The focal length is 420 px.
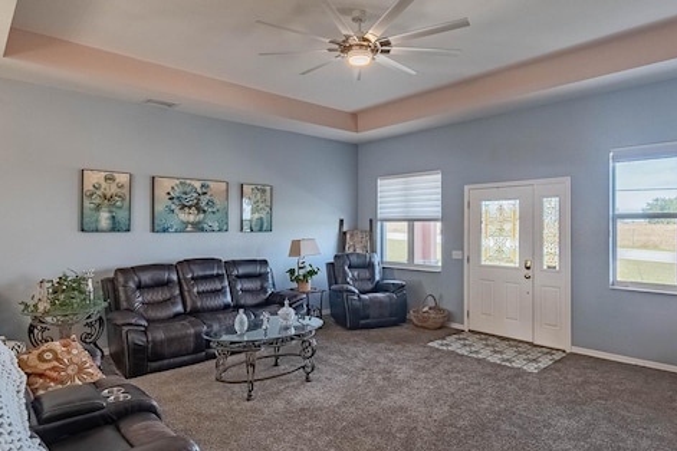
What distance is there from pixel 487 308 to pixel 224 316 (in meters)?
3.53

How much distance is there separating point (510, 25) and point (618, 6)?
2.61ft

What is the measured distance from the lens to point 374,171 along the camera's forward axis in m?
7.46

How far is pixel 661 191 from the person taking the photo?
453 centimetres

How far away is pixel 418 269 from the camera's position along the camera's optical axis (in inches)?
265

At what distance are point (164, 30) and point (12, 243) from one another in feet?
8.83

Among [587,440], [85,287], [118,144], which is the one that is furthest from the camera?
[118,144]

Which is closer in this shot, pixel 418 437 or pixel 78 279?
pixel 418 437

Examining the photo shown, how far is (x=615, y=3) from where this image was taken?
3.42 metres

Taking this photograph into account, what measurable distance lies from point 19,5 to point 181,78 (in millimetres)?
1710

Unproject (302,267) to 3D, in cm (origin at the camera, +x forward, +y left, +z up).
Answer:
(631, 54, -64)

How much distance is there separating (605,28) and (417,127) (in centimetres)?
282

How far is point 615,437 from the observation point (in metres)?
2.95

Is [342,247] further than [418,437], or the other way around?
[342,247]

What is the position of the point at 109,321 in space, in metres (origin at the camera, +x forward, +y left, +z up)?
(4.38, 2.40, -1.01)

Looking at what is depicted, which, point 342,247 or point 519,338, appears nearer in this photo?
point 519,338

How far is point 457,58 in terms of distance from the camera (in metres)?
4.53

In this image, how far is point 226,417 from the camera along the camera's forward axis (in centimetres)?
323

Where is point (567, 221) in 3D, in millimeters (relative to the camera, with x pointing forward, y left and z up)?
(5122, -2748, 37)

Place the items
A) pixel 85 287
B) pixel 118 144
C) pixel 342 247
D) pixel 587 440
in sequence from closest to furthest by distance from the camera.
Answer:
1. pixel 587 440
2. pixel 85 287
3. pixel 118 144
4. pixel 342 247

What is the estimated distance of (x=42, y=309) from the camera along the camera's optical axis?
3.94 m

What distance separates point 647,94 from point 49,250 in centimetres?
661

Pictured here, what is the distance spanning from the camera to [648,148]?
454cm
